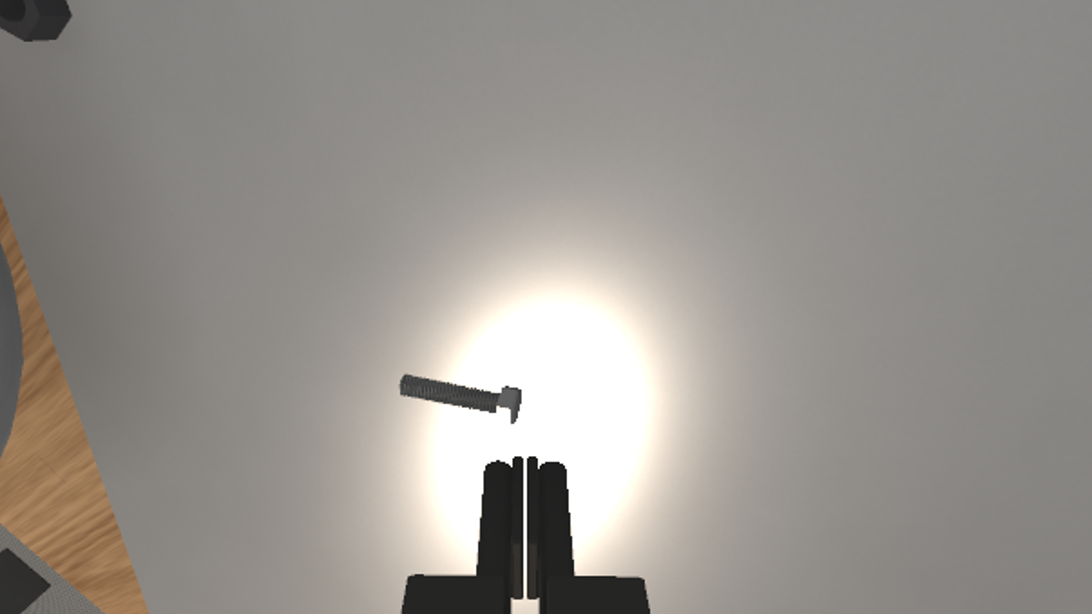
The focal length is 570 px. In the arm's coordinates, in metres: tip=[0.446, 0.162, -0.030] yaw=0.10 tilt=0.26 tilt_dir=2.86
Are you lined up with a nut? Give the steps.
Nut: at (37, 20)
Going straight down, the gripper lands at: (531, 466)
Error right in the picture: about -0.094 m
Error up in the picture: about 0.095 m
Picture right, in the arm's axes = (cos(yaw), sin(yaw)) = (cos(0.10), sin(0.10)) = (0.995, 0.100)
Picture up, in the arm's axes = (-sin(yaw), cos(yaw)) = (-0.100, 0.995)
Move = error right * picture right + error up * picture up = -0.094 * (0.995, 0.100) + 0.095 * (-0.100, 0.995) = (-0.103, 0.085) m
Goal = tip + move = (0.446, 0.162) + (-0.103, 0.085) = (0.343, 0.247) m
Distance to move = sqrt((-0.103)^2 + 0.085^2) = 0.134 m
Lined up (within 0.02 m)? 0.134 >= 0.02, so no
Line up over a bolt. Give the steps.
Bolt: at (466, 397)
Going straight down, the gripper lands at: (531, 466)
Error right in the picture: about -0.013 m
Error up in the picture: about 0.021 m
Picture right, in the arm's axes = (cos(yaw), sin(yaw)) = (cos(0.10), sin(0.10)) = (0.995, 0.100)
Picture up, in the arm's axes = (-sin(yaw), cos(yaw)) = (-0.100, 0.995)
Move = error right * picture right + error up * picture up = -0.013 * (0.995, 0.100) + 0.021 * (-0.100, 0.995) = (-0.015, 0.020) m
Goal = tip + move = (0.446, 0.162) + (-0.015, 0.020) = (0.431, 0.182) m
Distance to move = sqrt((-0.015)^2 + 0.020^2) = 0.025 m
Lined up before the move (within 0.02 m)? 0.025 >= 0.02, so no
